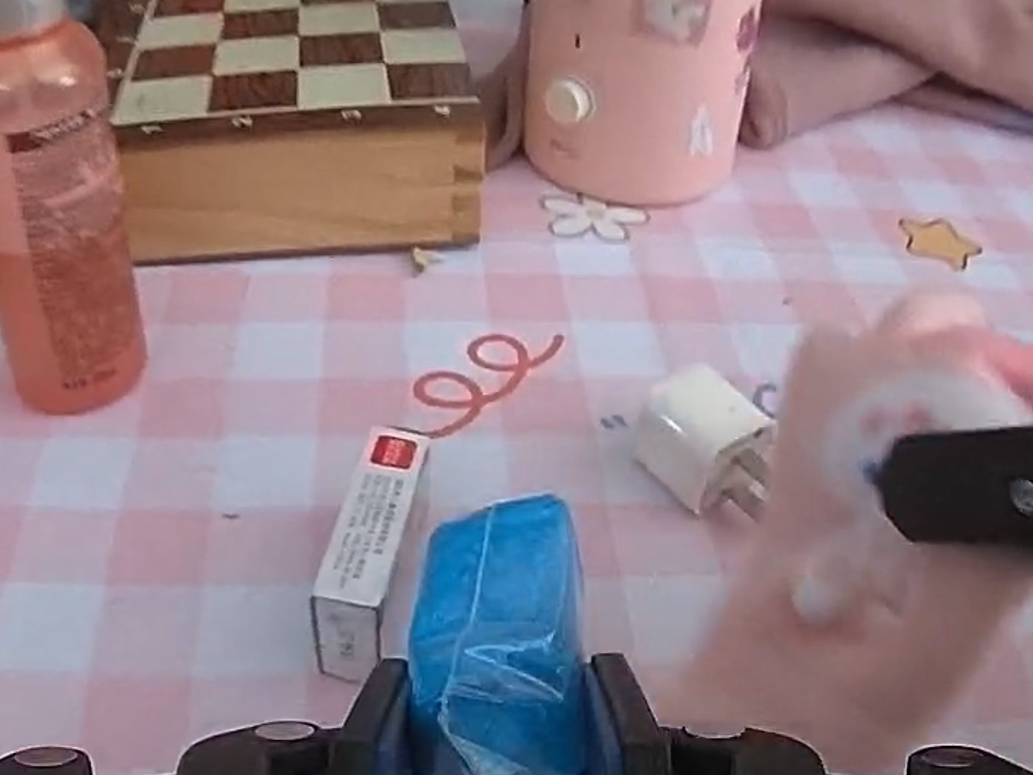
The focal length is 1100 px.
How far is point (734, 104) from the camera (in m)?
0.393
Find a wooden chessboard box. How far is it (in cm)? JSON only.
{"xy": [303, 75], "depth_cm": 36.7}
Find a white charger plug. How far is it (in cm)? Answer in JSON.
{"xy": [706, 442], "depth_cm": 28.1}
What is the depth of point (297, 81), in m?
0.361
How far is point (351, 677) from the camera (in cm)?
24.6
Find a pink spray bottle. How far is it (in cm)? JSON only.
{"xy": [46, 185], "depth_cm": 25.2}
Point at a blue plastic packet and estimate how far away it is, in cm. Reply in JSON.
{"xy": [493, 633], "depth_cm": 13.2}
